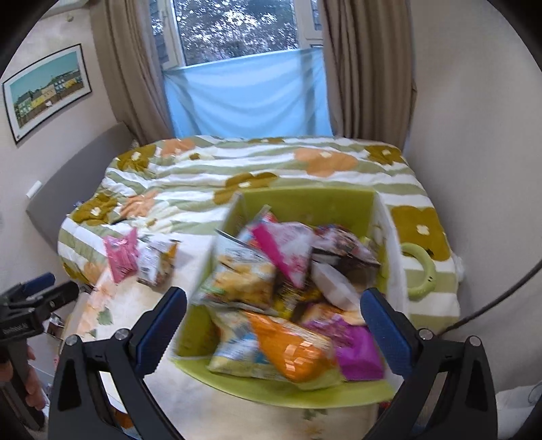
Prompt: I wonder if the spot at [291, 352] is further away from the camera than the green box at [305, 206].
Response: No.

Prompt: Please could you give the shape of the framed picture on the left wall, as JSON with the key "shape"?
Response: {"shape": "rectangular"}

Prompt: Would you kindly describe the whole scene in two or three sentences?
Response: A green container full of colourful items, many of which look wrapped in clear plastic, sits in front of a bed with a striped, patterned cover. Two more small items lie to the left of the container, and black robotic parts reach in from the bottom and left edges. Behind the bed there is a window with curtains, and a framed picture hangs on the left wall.

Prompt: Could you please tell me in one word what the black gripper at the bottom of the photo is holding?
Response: Nothing

